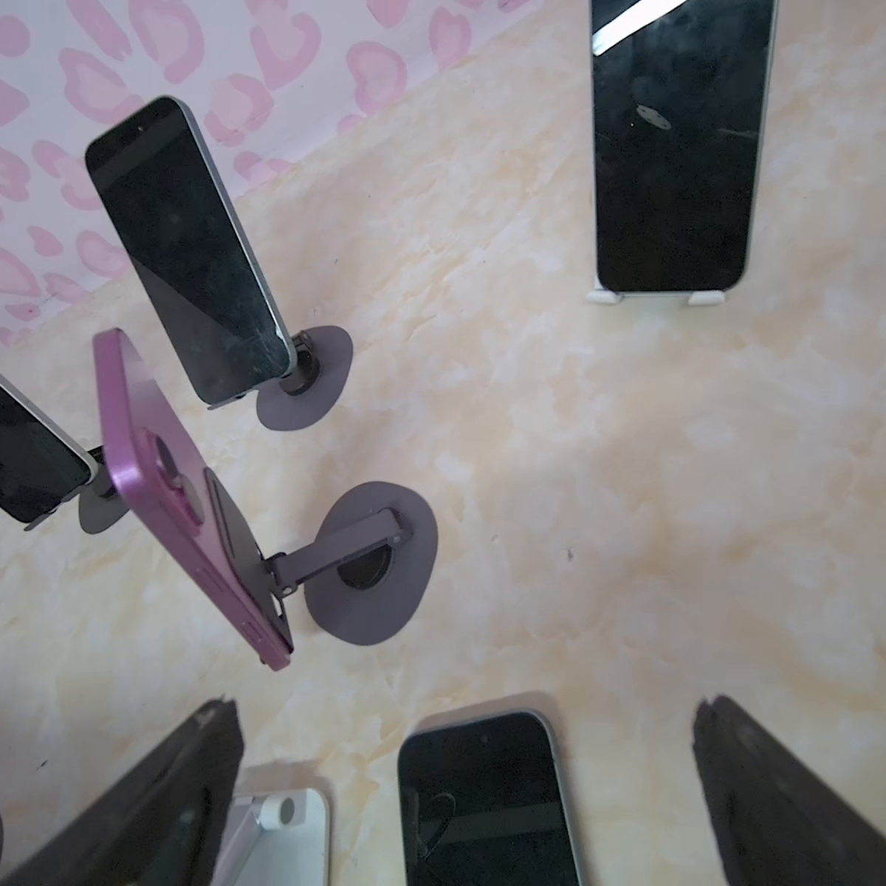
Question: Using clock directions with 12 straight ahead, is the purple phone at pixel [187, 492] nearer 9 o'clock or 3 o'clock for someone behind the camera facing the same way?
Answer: 9 o'clock

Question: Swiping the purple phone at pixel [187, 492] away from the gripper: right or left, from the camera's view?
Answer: left

